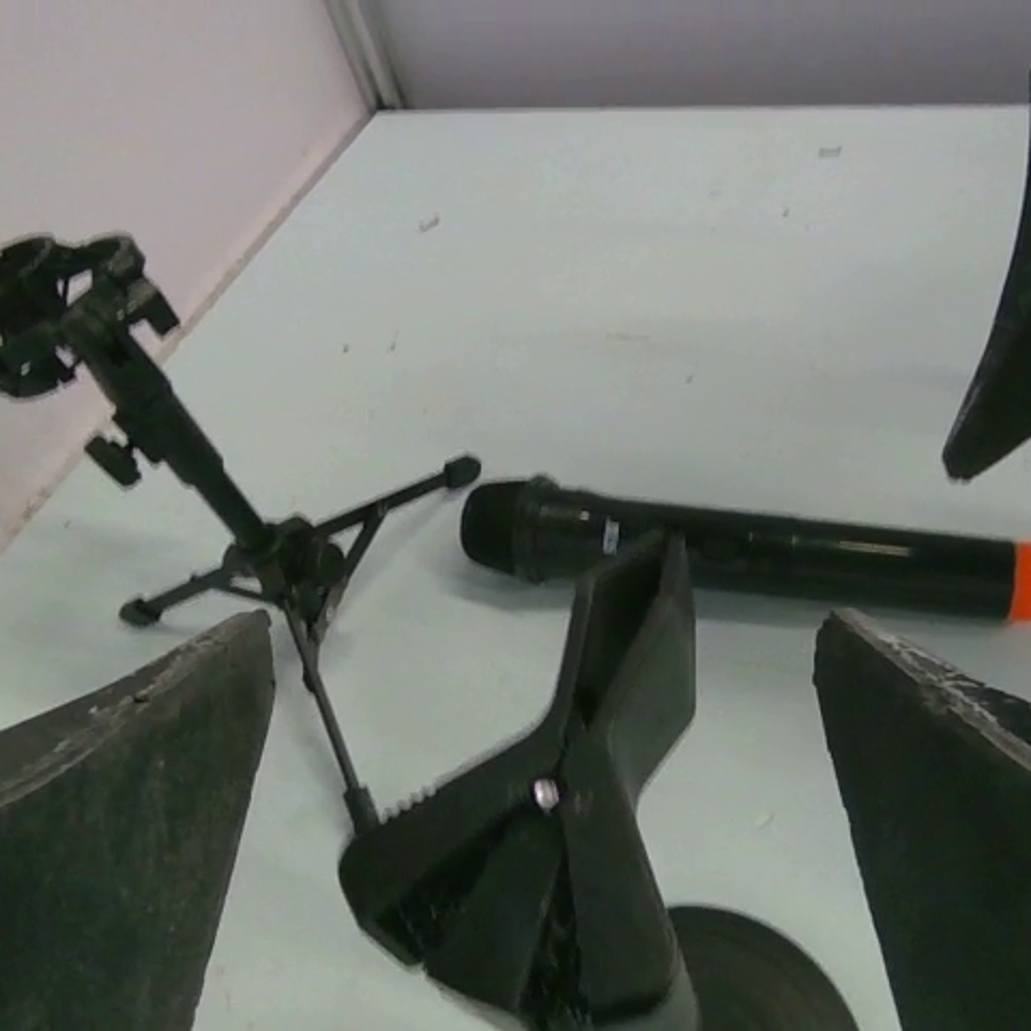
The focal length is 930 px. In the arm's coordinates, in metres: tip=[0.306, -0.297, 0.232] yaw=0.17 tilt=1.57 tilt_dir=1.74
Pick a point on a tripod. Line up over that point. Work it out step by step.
Tripod: pixel (13, 353)
Going straight down, the gripper lands at: (701, 970)
Offset right in the picture ≈ -0.203 m
Offset up in the picture ≈ 0.173 m
Picture right, in the arm's axes = (cos(yaw), sin(yaw)) = (cos(0.17), sin(0.17)) = (0.986, 0.169)
Picture up, in the arm's axes = (-sin(yaw), cos(yaw)) = (-0.169, 0.986)
Move = offset right × picture right + offset up × picture up = -0.203 × (0.986, 0.169) + 0.173 × (-0.169, 0.986) = (-0.229, 0.136) m
Target = tip + move = (0.306, -0.297) + (-0.229, 0.136) = (0.077, -0.161) m
Length of the move = √((-0.229)² + 0.136²) = 0.266 m
Lined up already (within 0.02 m)? 0.266 ≥ 0.02, so no
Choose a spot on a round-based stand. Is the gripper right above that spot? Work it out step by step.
Round-based stand: pixel (765, 989)
Going straight down, the gripper lands at: (701, 970)
Offset right in the picture ≈ 0.020 m
Offset up in the picture ≈ -0.006 m
Picture right, in the arm's axes = (cos(yaw), sin(yaw)) = (cos(0.17), sin(0.17)) = (0.986, 0.169)
Picture up, in the arm's axes = (-sin(yaw), cos(yaw)) = (-0.169, 0.986)
Move = offset right × picture right + offset up × picture up = 0.020 × (0.986, 0.169) + (-0.006) × (-0.169, 0.986) = (0.021, -0.003) m
Target = tip + move = (0.306, -0.297) + (0.021, -0.003) = (0.327, -0.300) m
Length of the move = √(0.021² + (-0.003)²) = 0.021 m
Lined up (within 0.02 m)? 0.021 ≥ 0.02, so no
